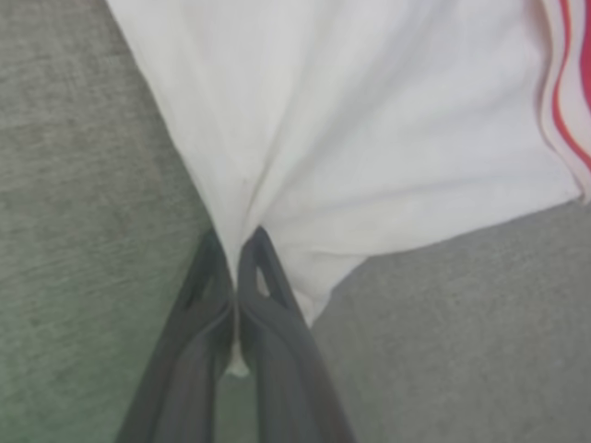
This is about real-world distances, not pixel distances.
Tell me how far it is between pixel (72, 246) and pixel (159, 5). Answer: ~5.4 cm
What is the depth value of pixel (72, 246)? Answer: 8.8 cm.
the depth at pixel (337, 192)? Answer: It's about 10.9 cm away.
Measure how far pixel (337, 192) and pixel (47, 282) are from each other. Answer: Approximately 6.6 cm.
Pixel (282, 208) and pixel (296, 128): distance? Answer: They're about 1.8 cm apart.
